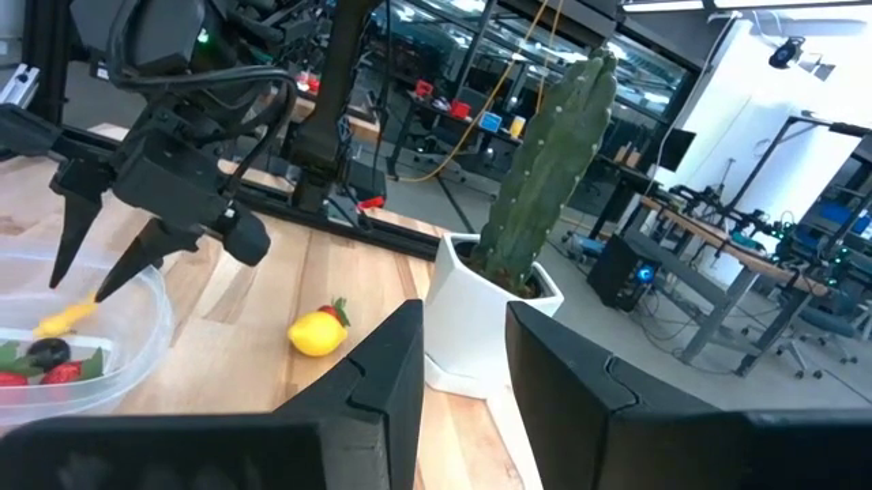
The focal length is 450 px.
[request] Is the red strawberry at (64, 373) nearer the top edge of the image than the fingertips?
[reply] no
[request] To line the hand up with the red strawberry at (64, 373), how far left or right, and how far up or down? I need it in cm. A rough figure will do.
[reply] 26 left, then 13 down
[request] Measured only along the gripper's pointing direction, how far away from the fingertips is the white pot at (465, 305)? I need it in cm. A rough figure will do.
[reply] 30
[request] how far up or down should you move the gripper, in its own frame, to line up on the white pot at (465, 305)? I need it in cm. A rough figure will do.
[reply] 16 down
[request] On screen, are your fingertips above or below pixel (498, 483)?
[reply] above
